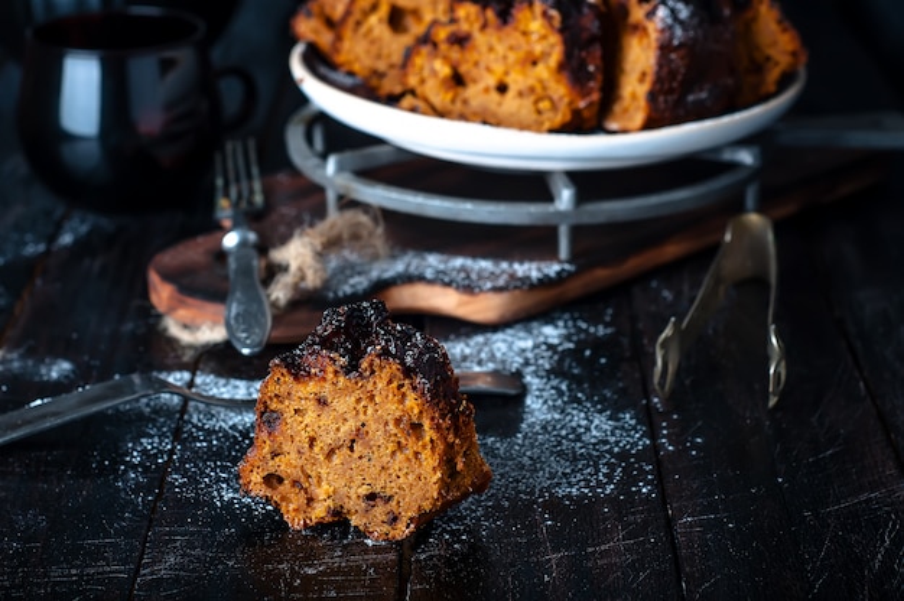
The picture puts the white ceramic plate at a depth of 83.8 cm.
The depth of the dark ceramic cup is 92.4 cm.
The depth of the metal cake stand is 85.6 cm.
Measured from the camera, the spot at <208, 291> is 85.4 cm away.
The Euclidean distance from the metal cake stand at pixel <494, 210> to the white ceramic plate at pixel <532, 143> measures 3.6 cm.
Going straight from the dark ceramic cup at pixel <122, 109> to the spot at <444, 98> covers 15.8 cm.
